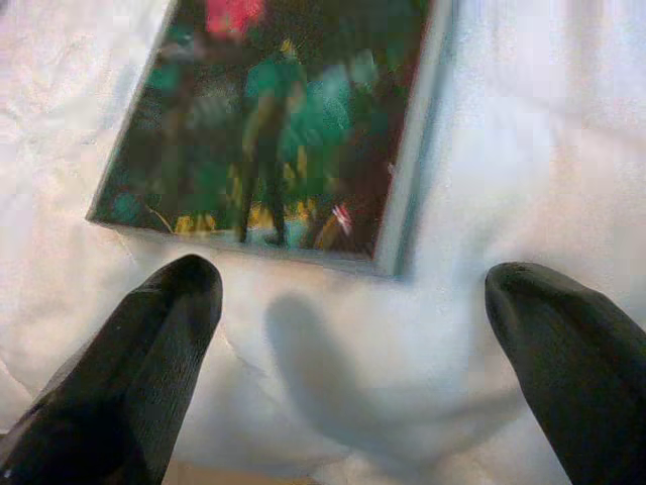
Question: More than 4 cm between the camera and pixel x=182, y=320? (Y/N)
Answer: Y

Question: Checking: how far is pixel x=619, y=388 from my camera right now?
Answer: About 6.0 cm

Question: Please report the distance between the lens and pixel x=130, y=170.
Answer: About 18.2 cm

Question: Estimate how far from the lens pixel x=607, y=414 is.
Answer: About 6.3 cm

Question: How far from the camera would you say pixel x=560, y=58 is?
Answer: About 10.0 cm

Question: Depth check: is pixel x=260, y=105 in front of pixel x=399, y=58 from the camera's point of view? (Y/N)
Answer: N

Question: Quick check: how far is pixel x=560, y=58 from pixel x=607, y=414?
Answer: About 8.3 cm

